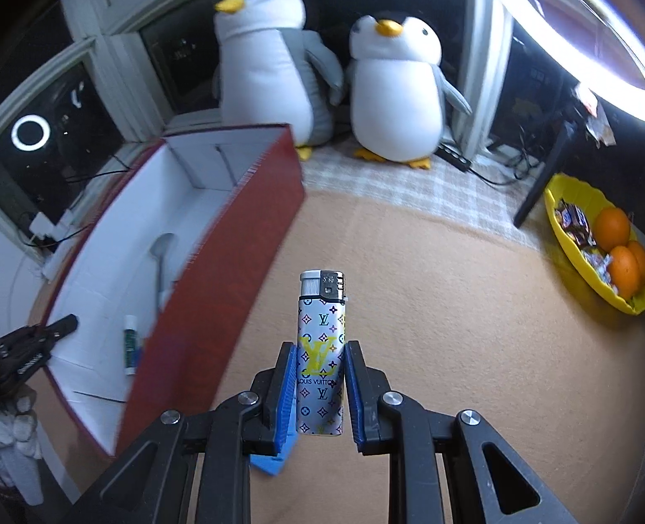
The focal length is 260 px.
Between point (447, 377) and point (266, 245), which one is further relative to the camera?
point (266, 245)

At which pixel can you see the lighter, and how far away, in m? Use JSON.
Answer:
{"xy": [321, 348], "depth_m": 0.111}

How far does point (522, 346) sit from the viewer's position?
7.24 inches

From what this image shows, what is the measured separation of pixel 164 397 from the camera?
0.130 meters

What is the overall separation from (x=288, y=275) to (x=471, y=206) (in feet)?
0.780

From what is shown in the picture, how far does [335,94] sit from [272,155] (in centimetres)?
17.5

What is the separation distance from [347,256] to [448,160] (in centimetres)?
22.9

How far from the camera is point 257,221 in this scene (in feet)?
0.688

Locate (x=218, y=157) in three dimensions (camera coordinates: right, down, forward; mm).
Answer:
(-127, -130, 281)

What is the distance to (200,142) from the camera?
26.2 centimetres

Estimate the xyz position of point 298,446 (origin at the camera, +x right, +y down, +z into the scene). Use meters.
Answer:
(-0.019, 0.146, 0.166)

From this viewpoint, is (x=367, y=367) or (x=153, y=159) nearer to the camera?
(x=367, y=367)

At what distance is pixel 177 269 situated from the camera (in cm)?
26.9

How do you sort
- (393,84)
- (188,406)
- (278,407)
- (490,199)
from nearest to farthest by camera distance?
(278,407) → (188,406) → (393,84) → (490,199)

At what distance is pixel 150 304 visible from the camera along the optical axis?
248 mm

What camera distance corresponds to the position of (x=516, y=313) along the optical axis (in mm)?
202

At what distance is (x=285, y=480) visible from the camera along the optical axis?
0.150 m

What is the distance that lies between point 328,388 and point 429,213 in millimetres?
237
